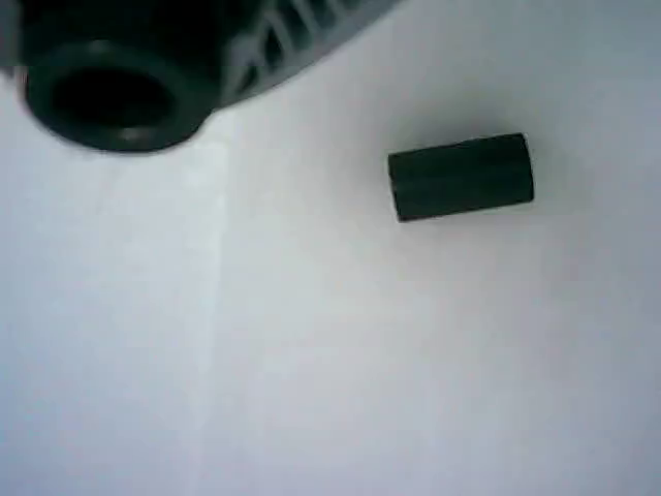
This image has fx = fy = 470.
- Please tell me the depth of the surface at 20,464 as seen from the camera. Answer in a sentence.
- The scene depth at the surface at 20,464 is 202 mm.
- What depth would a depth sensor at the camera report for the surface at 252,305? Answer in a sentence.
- From where the picture was taken, the surface at 252,305 is about 209 mm away.
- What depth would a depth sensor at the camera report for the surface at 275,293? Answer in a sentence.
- Relative to the camera, the surface at 275,293 sits at a depth of 208 mm.
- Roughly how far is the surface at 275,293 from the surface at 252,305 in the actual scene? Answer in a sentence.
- The straight-line distance between the surface at 275,293 and the surface at 252,305 is 11 mm.
